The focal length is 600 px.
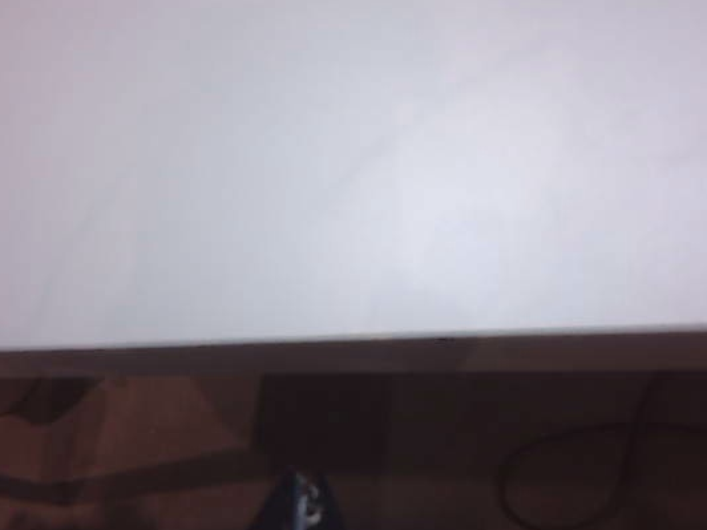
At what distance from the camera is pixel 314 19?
19.8 centimetres

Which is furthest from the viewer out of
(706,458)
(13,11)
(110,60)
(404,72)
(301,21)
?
(706,458)

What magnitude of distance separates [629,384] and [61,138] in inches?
27.47

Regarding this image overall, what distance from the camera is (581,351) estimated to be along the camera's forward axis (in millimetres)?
138

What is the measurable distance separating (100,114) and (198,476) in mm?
742

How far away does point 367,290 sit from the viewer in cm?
14.7

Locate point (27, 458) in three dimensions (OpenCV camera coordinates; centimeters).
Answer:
(-51.2, 30.4, 96.4)

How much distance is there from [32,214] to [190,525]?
28.97 inches

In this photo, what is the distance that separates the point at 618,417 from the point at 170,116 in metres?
0.68

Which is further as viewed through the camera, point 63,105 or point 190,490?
point 190,490

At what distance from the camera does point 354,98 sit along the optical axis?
176 mm

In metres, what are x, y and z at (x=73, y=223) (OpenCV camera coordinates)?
(-0.088, -0.013, 0.191)

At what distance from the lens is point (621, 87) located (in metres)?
0.15

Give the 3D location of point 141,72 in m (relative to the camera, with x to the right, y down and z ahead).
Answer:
(-0.076, -0.069, 0.215)

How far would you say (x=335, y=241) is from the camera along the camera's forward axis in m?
0.16

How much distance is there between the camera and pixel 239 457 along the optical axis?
84.8cm

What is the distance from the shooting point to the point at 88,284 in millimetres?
177

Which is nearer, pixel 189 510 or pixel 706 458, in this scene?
pixel 706 458

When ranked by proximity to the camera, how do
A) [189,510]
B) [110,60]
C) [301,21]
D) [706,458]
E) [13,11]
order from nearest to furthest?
[301,21] < [110,60] < [13,11] < [706,458] < [189,510]

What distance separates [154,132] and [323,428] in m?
0.68

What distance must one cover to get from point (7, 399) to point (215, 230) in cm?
103.9

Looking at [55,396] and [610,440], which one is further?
[55,396]

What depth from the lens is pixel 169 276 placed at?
0.553ft
